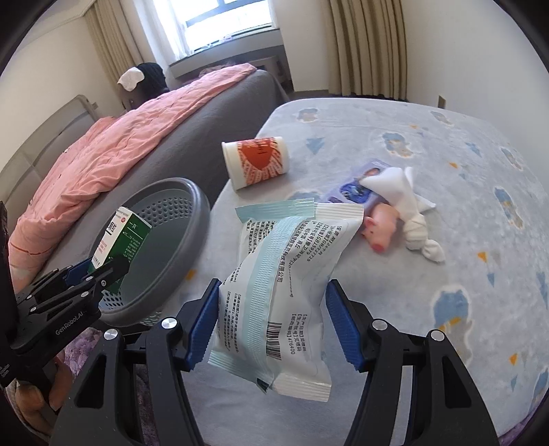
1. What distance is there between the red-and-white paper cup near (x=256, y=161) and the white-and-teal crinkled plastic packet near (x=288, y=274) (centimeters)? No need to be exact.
Around 19 centimeters.
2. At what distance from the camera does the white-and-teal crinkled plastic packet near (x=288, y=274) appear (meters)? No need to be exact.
Looks like 0.10 meters.
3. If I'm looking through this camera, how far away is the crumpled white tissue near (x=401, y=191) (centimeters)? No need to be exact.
About 17 centimeters from the camera.
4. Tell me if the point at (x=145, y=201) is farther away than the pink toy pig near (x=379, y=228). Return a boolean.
true
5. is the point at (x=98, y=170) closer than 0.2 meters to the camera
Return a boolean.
false
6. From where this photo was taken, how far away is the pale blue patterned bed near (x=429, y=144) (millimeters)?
About 284 millimeters from the camera.
